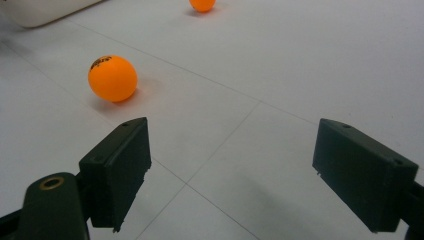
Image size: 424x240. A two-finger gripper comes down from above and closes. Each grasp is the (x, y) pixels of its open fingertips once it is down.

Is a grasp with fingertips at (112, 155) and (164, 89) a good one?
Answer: No

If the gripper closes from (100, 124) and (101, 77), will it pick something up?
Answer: Yes

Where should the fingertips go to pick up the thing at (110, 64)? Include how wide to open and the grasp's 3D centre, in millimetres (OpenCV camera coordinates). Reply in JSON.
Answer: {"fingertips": [[80, 107], [155, 75]], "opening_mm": 70, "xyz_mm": [-81, -27, 193]}

